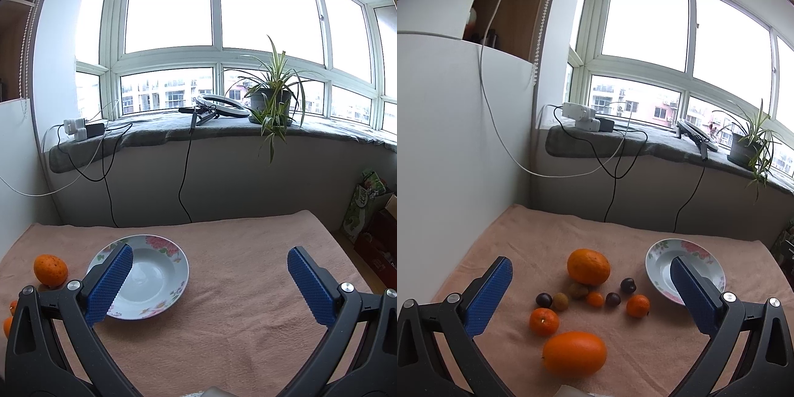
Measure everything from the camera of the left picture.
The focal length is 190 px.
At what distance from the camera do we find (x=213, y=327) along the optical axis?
0.704ft

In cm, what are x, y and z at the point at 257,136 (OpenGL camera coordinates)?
(16.1, 16.8, -47.7)

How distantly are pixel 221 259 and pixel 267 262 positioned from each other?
0.280 ft

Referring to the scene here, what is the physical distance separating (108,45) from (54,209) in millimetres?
1073

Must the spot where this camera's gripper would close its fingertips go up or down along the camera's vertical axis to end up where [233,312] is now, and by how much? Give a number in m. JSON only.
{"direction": "down", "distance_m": 0.133}

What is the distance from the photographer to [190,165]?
19.72 inches

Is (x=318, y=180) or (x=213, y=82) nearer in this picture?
(x=318, y=180)

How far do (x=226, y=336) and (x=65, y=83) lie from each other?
3.075ft

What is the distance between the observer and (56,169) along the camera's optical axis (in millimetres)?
481

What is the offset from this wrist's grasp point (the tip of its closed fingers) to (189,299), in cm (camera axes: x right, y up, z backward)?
(-2.4, -12.3, -13.0)

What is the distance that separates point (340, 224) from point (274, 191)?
44.9 cm

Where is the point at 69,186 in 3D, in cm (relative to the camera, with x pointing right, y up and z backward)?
(-42.8, 3.5, -51.7)

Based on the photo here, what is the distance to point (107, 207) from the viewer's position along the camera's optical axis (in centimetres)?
54.4

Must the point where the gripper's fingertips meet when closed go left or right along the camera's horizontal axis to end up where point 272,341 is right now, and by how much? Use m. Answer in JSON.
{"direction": "right", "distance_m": 0.086}

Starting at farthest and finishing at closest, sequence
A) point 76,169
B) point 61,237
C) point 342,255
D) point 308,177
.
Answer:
point 308,177, point 76,169, point 61,237, point 342,255

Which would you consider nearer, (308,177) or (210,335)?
(210,335)

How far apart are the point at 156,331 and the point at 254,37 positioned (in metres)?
1.521

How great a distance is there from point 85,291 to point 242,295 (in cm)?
25.1

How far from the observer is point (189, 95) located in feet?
3.666

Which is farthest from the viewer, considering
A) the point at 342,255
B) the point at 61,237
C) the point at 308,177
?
the point at 308,177

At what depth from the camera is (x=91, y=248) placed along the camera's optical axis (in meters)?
0.355

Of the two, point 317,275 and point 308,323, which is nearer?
point 317,275

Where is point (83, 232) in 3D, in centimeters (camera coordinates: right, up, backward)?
(-28.7, -8.7, -40.1)

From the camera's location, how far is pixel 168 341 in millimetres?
195

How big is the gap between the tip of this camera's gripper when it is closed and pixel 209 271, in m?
0.199

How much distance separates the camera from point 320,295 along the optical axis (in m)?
0.063

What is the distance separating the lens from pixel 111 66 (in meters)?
0.912
